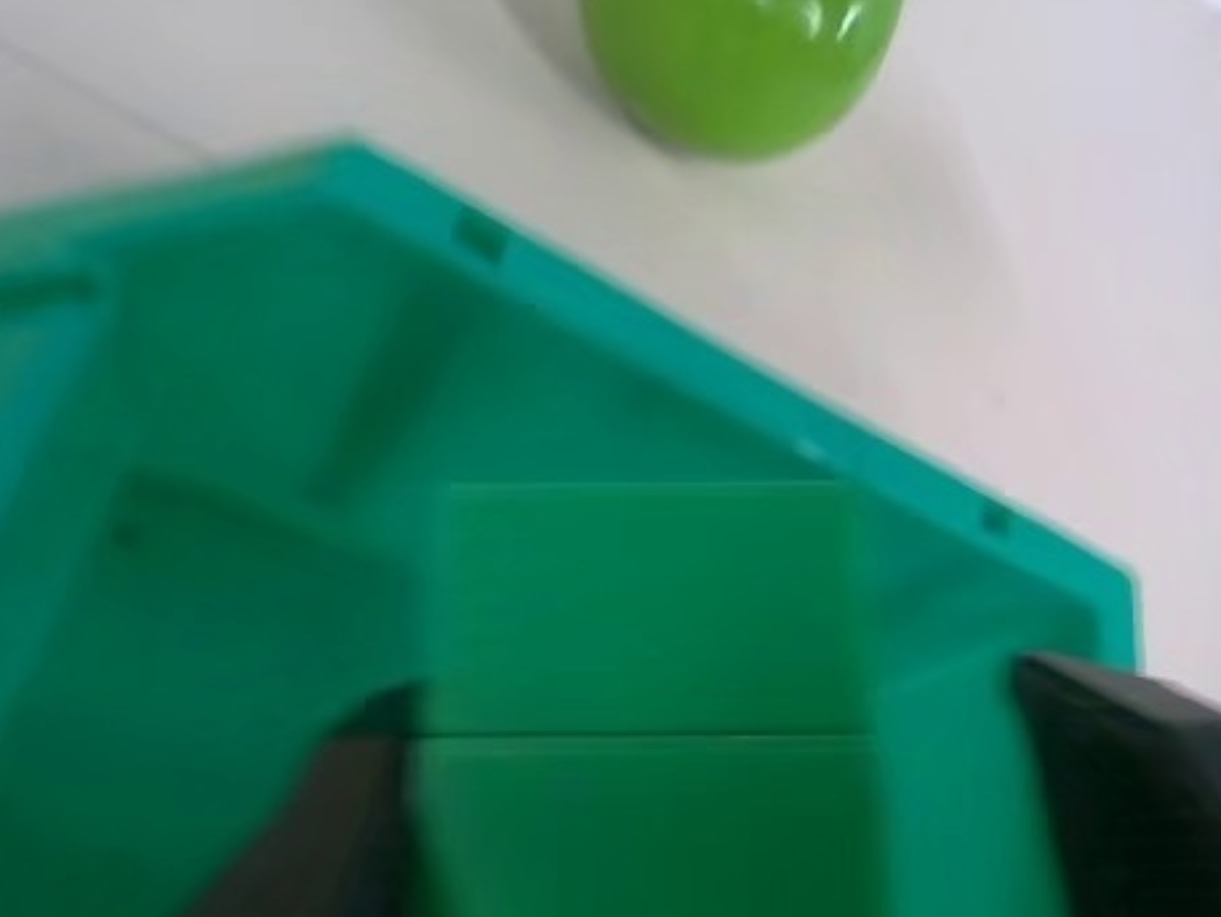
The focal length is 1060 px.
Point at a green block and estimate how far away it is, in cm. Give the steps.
Position in the image: (614, 609)
Opposite edges: (437, 611), (855, 606)
Apparent size = sqrt((855 - 437)^2 + (611 - 606)^2) = 418 px
Real size ≈ 3.4 cm
Distance = focal length * real size / apparent size = 1060 * 3.4 / 418 = 8.6 cm
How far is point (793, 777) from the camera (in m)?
0.081
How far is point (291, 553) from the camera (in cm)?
18.0
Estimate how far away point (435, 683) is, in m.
0.082
